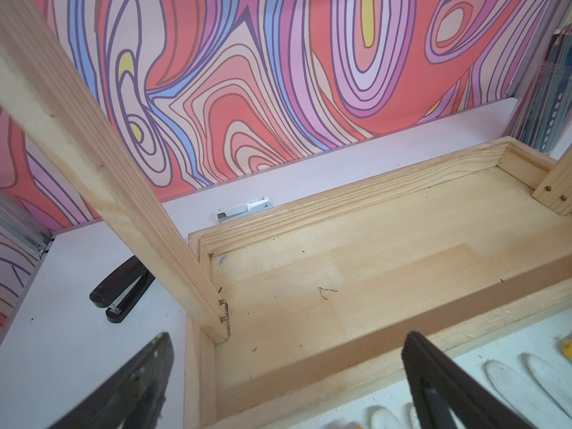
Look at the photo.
[request] What depth does the camera see point (172,119) at in centimeters?
[reply] 45.4 centimetres, roughly.
[request] What depth does the camera see point (131,144) at in centimeters?
[reply] 45.7 centimetres, roughly.
[request] What depth does the camera see point (325,213) at in centimeters?
[reply] 40.8 centimetres, roughly.
[request] What depth does the camera see point (147,262) at in centimeters?
[reply] 17.9 centimetres, roughly.
[request] What depth does the camera see point (295,393) at in centimeters?
[reply] 21.2 centimetres, roughly.
[request] What depth does the camera see point (84,372) at in centimeters?
[reply] 29.8 centimetres, roughly.
[request] Give the depth of point (26,176) relative to the camera. In centimeters, please.
[reply] 43.4 centimetres, roughly.
[request] Determine the distance from point (295,393) to point (172,119). In centimeters, please.
[reply] About 45.6 centimetres, straight-line.
